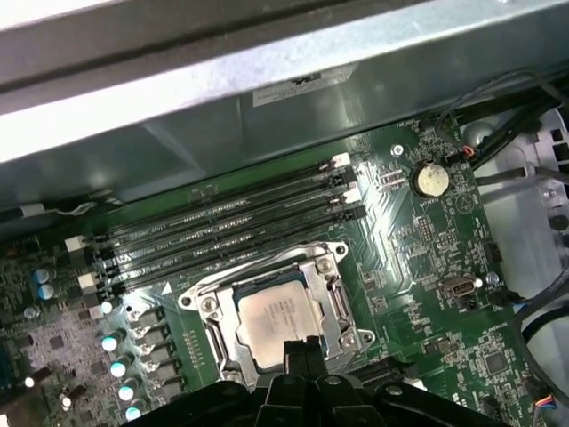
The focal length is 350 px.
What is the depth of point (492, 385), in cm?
22.1
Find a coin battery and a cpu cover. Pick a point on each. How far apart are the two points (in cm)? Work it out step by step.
Coin battery: at (431, 181), depth ≈ 21.1 cm
Cpu cover: at (337, 292), depth ≈ 20.4 cm
Gap in the image plane ≈ 8.7 cm
Depth gap = 21.1 - 20.4 = 0.7 cm
Total distance = sqrt(gap in the image plane^2 + depth gap^2) = sqrt(8.7^2 + 0.7^2) = 8.7 cm
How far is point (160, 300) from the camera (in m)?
0.200
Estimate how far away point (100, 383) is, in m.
0.197
